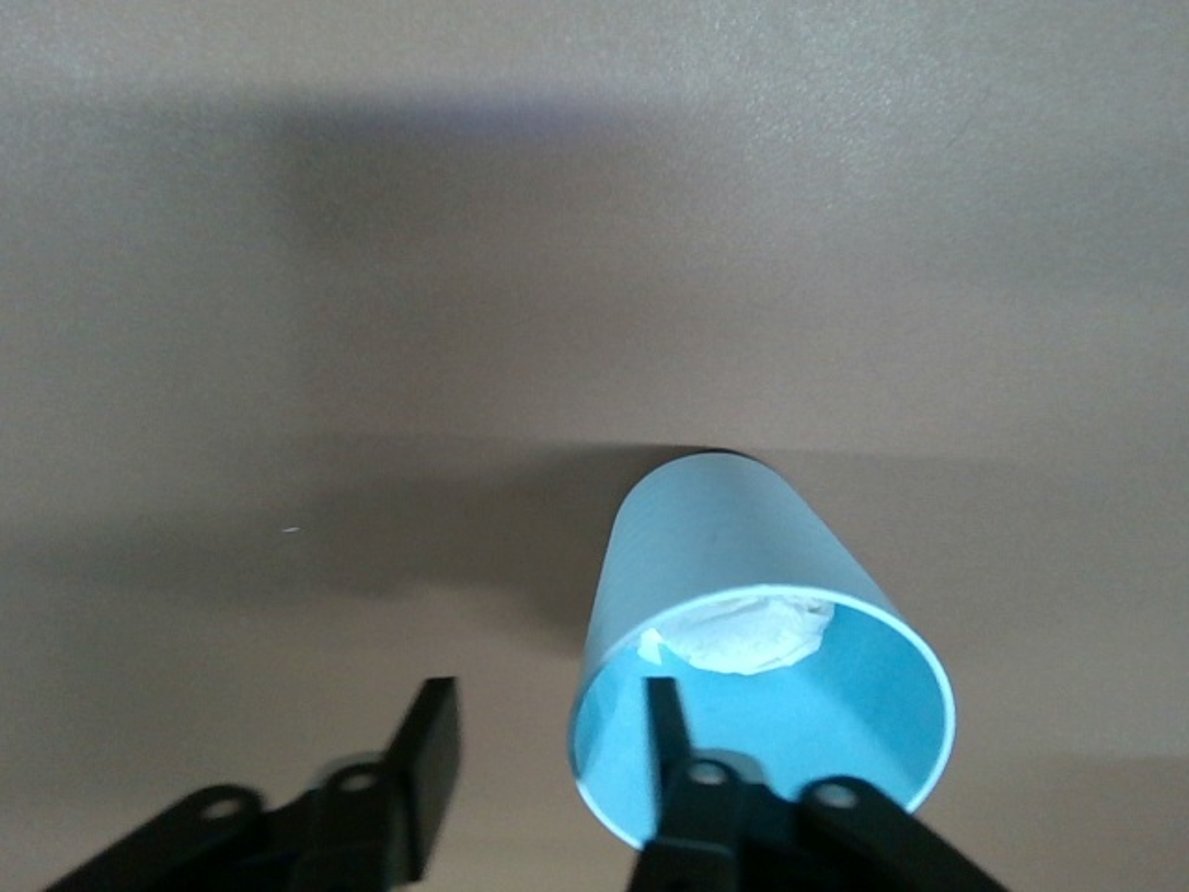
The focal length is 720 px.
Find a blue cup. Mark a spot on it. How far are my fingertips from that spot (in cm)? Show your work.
Where the fingertips would meet: at (551, 710), depth ≈ 16.4 cm
Blue cup: at (712, 528), depth ≈ 15.5 cm
Ahead = object depth - fingertip depth = 15.5 - 16.4 = -0.9 cm
Right of the fingertips ≈ 3.5 cm
Down from the fingertips ≈ -4.3 cm
Distance = √(ahead² + right² + down²) = √((-0.9)² + 3.5² + (-4.3)²) = 5.6 cm
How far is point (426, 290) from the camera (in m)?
0.185
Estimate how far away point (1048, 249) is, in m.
0.178
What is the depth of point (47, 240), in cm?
18.1
